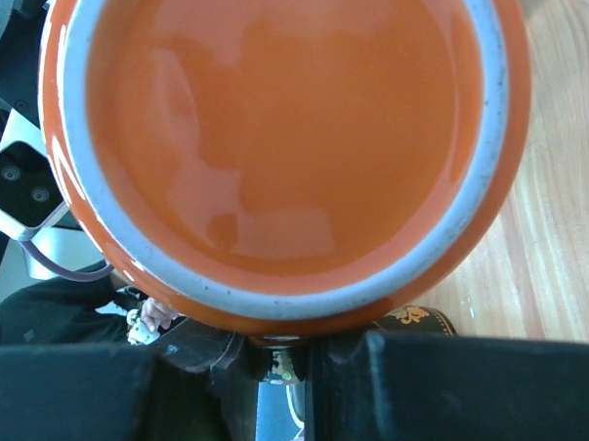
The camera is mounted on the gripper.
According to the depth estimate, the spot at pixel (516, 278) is 28.7 centimeters from the camera.
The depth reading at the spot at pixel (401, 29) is 7.6 centimeters.
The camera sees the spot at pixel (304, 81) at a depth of 7.8 centimeters.
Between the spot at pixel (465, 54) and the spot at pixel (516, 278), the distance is 25.3 centimeters.
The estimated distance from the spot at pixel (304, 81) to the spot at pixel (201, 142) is 2.3 centimeters.
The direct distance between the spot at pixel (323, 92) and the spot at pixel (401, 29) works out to 1.8 centimeters.
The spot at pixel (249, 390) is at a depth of 8.5 centimeters.
